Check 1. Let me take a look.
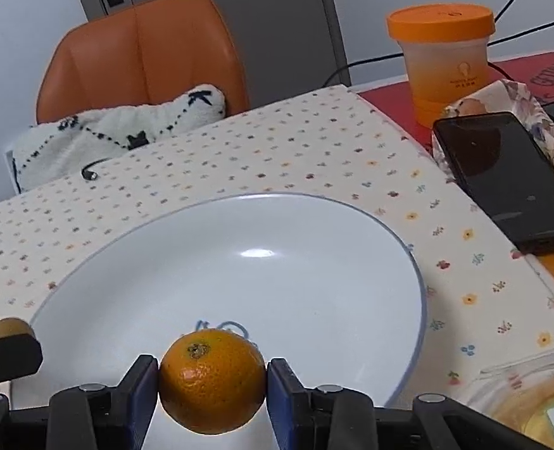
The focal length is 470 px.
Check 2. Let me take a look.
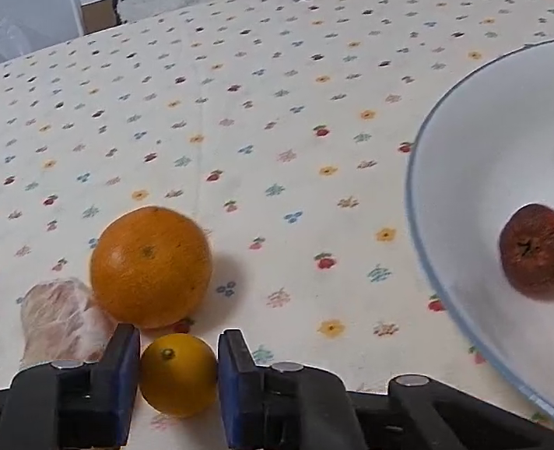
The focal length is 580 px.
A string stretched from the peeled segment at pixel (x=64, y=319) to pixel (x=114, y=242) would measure 3.3 cm.
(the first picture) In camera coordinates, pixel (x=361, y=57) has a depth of 164.8 cm.
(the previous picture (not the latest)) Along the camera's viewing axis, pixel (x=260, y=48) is 171.7 cm out.
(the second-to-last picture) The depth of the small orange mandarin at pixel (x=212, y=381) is 12.0 cm.
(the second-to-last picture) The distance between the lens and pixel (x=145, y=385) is 11.1 cm.
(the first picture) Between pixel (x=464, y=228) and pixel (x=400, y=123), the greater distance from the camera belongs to pixel (x=400, y=123).
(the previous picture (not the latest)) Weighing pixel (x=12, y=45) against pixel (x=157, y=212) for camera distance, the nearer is pixel (x=157, y=212).
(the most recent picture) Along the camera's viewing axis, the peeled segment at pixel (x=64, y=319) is 19.3 cm out.
